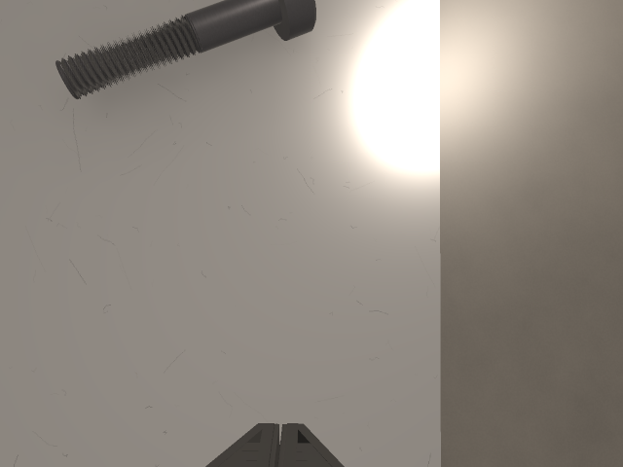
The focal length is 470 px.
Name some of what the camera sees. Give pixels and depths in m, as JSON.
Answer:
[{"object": "bolt", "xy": [185, 40], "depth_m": 0.184}]

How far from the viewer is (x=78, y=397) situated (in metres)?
0.181

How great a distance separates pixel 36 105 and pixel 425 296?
0.183m

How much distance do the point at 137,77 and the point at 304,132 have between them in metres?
0.075

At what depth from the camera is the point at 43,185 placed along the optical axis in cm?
19.0

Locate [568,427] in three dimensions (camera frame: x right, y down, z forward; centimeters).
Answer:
(11.3, 8.6, 20.5)

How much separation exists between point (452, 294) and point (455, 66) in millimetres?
108

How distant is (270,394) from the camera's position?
0.623 feet

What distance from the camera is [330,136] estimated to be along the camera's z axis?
0.682 ft

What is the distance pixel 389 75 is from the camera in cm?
21.6

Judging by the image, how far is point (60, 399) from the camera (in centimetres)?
18.0

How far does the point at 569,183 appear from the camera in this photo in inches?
8.73

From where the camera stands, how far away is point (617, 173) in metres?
0.226

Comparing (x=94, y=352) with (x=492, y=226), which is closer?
(x=94, y=352)

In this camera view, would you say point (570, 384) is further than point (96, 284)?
Yes

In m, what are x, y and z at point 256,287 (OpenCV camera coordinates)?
(-0.023, 0.023, 0.195)

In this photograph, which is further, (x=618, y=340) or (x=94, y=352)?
(x=618, y=340)
